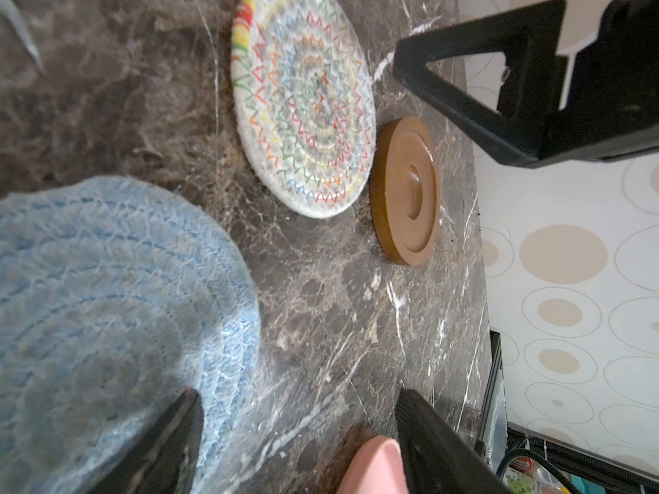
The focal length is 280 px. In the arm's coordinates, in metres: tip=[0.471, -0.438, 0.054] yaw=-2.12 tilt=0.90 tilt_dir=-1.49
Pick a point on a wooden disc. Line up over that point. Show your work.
Wooden disc: at (403, 177)
Spot straight below the gripper: (249, 381)
Gap right in the image: about 0.139 m
Gap up in the image: about 0.102 m
Image right, in the arm's axes = (cos(yaw), sin(yaw)) = (cos(-2.12), sin(-2.12)) = (-0.522, -0.853)
Image up, in the arm's axes = (-sin(yaw), cos(yaw)) = (0.853, -0.522)
Move = gap right * image right + gap up * image up = 0.139 * (-0.522, -0.853) + 0.102 * (0.853, -0.522) = (0.014, -0.172) m
New position = tip + move = (0.471, -0.438) + (0.014, -0.172) = (0.485, -0.610) m
Distance to move = sqrt(0.014^2 + (-0.172)^2) = 0.173 m
Lined up already (within 0.02 m)? 0.173 >= 0.02, so no
